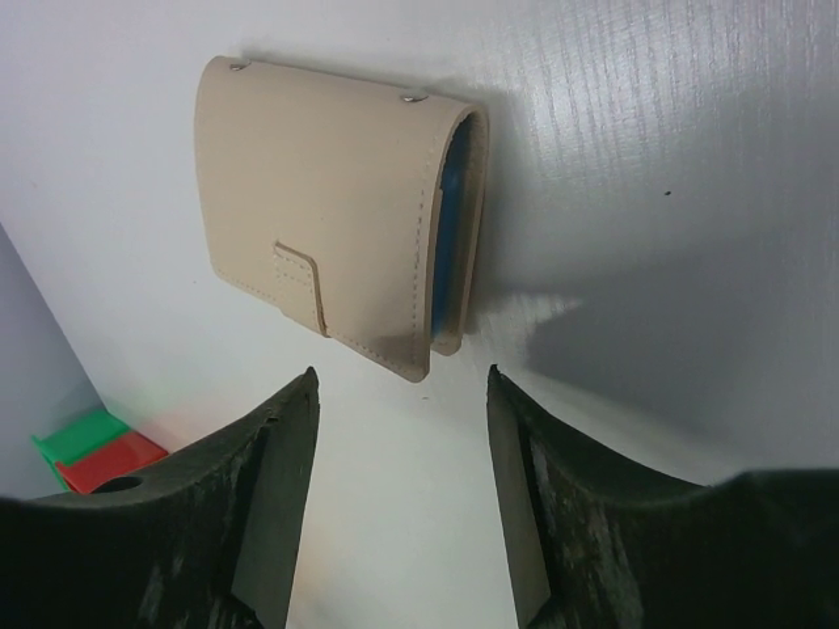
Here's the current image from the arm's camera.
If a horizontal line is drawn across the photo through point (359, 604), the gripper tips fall above it.
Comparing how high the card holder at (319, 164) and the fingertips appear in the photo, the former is higher.
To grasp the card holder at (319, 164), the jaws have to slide left.
